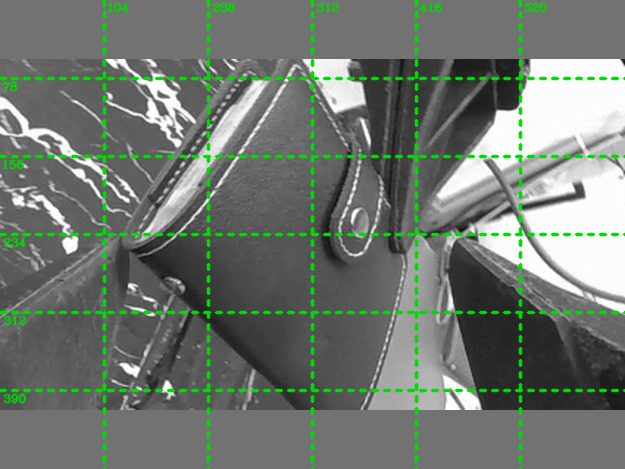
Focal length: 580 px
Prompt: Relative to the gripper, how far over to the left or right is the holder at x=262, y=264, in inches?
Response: left: 0.3

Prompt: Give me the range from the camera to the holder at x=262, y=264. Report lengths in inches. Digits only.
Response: 6.0

